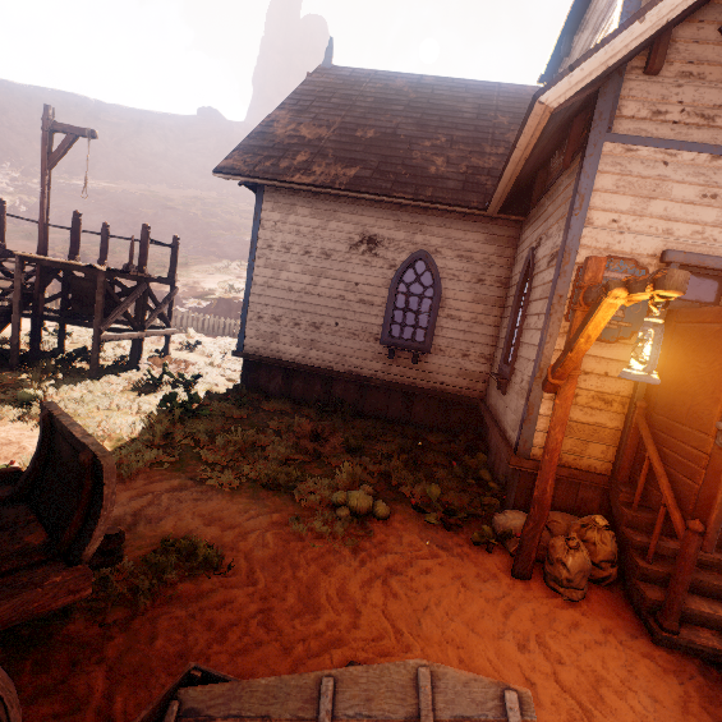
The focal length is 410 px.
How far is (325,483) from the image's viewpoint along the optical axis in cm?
548

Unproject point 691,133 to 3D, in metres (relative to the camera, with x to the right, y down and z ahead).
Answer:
(3.84, -2.63, 4.63)

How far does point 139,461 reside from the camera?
5.32 meters

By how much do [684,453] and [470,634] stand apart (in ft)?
9.05

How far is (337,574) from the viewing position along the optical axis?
387 centimetres

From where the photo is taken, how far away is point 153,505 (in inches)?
181

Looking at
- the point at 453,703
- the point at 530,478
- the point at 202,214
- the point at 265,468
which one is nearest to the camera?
the point at 453,703

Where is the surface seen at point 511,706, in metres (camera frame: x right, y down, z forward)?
(0.77, 1.76, 2.03)

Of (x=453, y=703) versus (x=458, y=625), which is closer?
(x=453, y=703)

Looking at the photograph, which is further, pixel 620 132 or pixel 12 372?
pixel 12 372

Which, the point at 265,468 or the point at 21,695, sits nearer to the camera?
the point at 21,695

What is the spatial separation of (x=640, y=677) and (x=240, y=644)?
10.4 ft

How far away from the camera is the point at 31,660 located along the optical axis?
8.58 feet

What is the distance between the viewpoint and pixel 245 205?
5791 centimetres

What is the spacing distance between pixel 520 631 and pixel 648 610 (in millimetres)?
1392

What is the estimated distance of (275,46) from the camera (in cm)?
8122

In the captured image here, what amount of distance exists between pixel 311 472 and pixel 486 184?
7097 millimetres

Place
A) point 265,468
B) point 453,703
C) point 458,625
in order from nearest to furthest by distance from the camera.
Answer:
point 453,703
point 458,625
point 265,468

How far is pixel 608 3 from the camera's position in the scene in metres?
5.35

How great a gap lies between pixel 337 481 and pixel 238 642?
2.79 metres

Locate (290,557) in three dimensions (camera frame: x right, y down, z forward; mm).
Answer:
(-687, 1950, 4044)

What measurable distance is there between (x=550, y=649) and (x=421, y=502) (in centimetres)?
249

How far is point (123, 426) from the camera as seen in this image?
6.65 m
